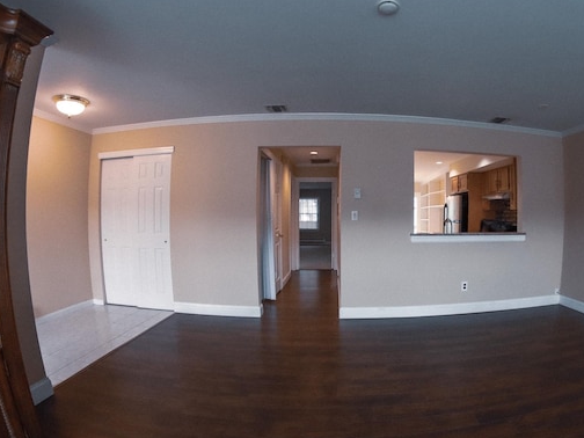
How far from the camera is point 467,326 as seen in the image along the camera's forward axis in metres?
2.66

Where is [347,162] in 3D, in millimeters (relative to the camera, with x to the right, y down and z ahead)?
(672, -652, 3036)

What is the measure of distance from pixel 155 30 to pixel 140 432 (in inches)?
93.6

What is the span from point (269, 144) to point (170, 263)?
1.91 m

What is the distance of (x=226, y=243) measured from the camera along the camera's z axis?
3266 mm

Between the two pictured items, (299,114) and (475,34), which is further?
(299,114)

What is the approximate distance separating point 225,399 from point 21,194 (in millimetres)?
1840

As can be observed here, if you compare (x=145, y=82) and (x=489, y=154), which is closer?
(x=145, y=82)

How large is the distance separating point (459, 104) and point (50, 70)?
11.8 ft

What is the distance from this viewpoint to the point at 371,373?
1934 millimetres

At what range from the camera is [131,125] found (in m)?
3.56

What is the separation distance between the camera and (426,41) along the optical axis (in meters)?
1.67

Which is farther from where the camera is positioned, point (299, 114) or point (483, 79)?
point (299, 114)

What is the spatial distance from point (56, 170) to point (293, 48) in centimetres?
327

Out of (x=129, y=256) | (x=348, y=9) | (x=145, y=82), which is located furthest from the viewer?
(x=129, y=256)

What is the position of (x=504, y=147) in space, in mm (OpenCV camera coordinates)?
(2699, -897, 3063)

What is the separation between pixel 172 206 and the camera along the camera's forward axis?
340 cm

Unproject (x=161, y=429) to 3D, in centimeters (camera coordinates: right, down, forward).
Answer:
(-72, 119, 155)

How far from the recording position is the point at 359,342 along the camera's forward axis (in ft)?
8.04

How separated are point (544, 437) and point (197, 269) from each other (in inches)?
130

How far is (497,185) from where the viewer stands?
14.2 ft

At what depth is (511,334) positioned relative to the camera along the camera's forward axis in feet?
7.93

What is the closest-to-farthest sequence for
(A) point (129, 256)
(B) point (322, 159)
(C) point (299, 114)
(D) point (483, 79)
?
1. (D) point (483, 79)
2. (C) point (299, 114)
3. (A) point (129, 256)
4. (B) point (322, 159)
